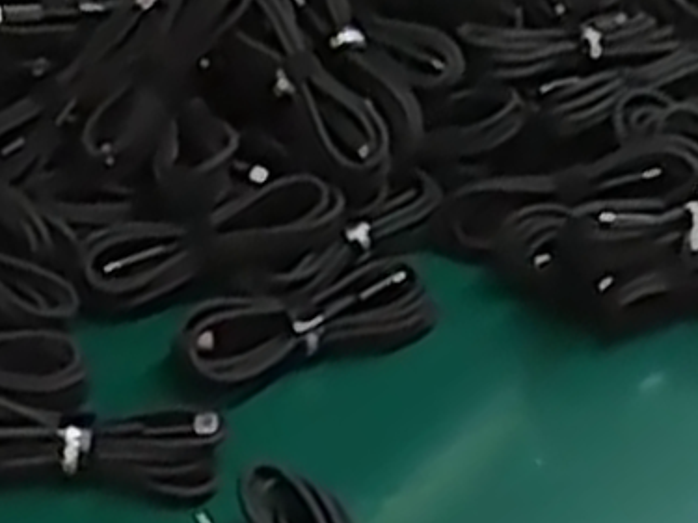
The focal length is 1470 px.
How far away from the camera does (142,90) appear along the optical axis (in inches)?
24.51

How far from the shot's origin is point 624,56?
671 millimetres

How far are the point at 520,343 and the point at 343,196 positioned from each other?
9.7 cm

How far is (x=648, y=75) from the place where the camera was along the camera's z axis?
0.670 m

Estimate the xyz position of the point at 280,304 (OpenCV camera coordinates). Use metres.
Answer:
(-0.027, 0.017, 0.577)

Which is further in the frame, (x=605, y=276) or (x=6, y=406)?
(x=605, y=276)

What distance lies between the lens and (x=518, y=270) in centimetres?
62.0

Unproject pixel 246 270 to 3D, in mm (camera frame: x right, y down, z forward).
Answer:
(-42, 4, 599)

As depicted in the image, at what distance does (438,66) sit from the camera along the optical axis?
2.121ft

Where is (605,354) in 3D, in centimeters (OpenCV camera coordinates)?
(10.5, 3.8, 61.7)

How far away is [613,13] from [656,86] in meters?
0.057

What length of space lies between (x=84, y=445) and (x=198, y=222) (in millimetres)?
119

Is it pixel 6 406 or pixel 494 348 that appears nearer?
pixel 6 406

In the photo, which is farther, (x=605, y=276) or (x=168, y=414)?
(x=605, y=276)

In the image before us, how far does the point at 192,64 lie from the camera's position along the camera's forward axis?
0.616m

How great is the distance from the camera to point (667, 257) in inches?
24.10

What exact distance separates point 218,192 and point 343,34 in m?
0.098

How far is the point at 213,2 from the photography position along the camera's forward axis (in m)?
0.614

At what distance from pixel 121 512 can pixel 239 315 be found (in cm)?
9.7

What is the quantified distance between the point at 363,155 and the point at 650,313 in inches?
5.34

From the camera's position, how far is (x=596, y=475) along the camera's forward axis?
0.569 m
